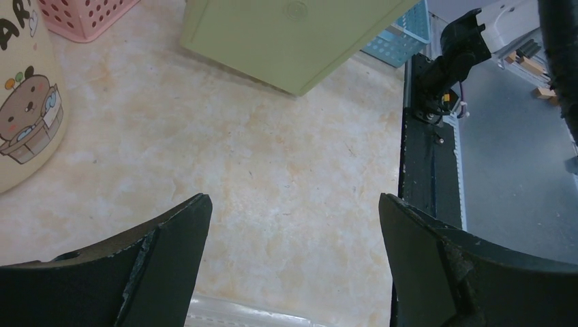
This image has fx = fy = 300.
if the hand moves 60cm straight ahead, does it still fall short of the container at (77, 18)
Nope
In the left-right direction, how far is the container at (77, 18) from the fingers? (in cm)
Left: 26.7cm
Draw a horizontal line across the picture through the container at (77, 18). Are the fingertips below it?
Yep
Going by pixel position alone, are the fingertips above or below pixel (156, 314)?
Above
